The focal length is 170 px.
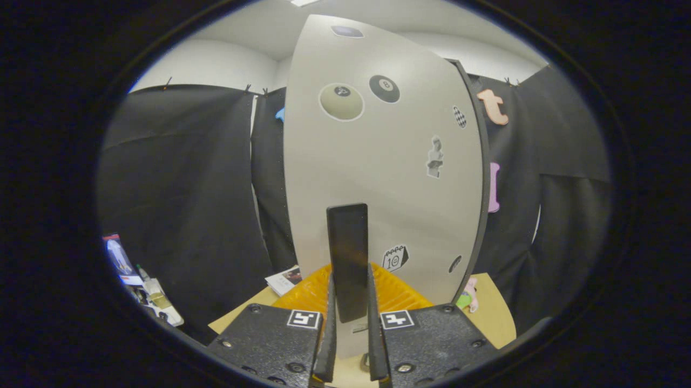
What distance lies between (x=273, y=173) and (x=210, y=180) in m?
0.412

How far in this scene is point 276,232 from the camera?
1018 millimetres

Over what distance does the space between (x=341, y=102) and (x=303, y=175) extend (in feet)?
0.265

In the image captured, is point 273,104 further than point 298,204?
Yes

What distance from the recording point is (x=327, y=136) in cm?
12.8

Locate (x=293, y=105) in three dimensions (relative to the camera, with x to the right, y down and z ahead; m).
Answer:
(-0.045, -0.083, 0.114)

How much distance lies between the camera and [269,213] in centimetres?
100.8

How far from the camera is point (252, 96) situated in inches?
33.88

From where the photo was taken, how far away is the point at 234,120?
794 mm

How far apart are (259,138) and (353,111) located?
3.651 feet

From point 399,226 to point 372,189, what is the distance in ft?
0.177

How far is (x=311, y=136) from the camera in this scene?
0.123 m

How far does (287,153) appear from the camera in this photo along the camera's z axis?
11.8 centimetres

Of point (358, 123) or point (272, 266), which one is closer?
point (358, 123)

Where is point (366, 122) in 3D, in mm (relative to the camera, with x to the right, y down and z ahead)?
(14, -75, 140)

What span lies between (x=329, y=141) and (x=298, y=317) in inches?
5.24

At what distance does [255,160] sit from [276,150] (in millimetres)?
181

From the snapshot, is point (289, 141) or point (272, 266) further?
point (272, 266)

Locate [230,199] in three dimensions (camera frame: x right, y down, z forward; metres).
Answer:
(-0.704, 0.022, 0.841)

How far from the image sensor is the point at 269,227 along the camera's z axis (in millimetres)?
1035

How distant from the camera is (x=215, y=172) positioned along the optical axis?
74.4cm
